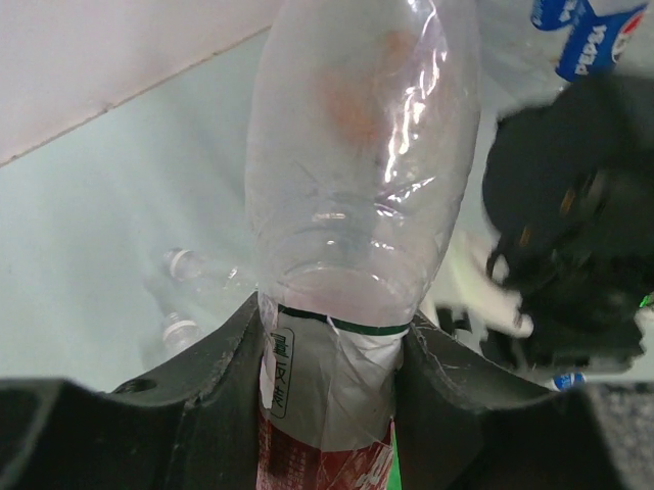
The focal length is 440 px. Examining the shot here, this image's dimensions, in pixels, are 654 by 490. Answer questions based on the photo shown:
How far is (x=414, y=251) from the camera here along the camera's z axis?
9.7 centimetres

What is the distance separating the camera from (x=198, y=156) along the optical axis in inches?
21.93

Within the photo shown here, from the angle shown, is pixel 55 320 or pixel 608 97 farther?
pixel 55 320

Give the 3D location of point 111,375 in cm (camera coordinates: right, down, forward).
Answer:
(-20.6, 12.5, 42.4)

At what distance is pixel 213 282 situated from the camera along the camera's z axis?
461mm

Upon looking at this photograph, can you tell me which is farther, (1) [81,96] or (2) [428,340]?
(1) [81,96]

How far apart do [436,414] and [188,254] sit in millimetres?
426

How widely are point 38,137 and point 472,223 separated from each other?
0.590m

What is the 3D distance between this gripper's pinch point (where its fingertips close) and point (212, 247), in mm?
359

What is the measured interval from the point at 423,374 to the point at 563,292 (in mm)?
177

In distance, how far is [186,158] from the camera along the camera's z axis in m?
0.557

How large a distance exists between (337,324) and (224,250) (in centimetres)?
40.5

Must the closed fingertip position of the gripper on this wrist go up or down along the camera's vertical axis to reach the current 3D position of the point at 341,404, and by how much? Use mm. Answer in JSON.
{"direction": "down", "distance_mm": 18}

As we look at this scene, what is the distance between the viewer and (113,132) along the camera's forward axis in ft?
1.976

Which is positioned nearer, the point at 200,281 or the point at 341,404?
the point at 341,404

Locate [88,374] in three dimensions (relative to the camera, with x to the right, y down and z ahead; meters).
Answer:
(-0.230, 0.125, 0.428)

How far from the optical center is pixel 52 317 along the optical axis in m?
0.465

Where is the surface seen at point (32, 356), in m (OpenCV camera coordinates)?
(-0.296, 0.112, 0.445)

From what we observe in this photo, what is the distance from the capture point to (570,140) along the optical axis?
145 millimetres

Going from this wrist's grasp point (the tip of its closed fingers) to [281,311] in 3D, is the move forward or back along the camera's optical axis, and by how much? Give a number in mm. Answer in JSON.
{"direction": "back", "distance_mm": 54}

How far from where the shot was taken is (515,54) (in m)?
0.577

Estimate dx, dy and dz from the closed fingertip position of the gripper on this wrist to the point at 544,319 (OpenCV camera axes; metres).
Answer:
(0.116, 0.022, 0.085)

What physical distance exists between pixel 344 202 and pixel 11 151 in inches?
27.07

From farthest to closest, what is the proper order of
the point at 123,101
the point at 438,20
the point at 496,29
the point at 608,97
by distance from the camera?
the point at 123,101, the point at 496,29, the point at 608,97, the point at 438,20

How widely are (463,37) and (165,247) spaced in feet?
1.503

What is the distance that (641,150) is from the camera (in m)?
0.130

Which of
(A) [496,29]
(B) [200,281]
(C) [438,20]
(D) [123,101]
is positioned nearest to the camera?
(C) [438,20]
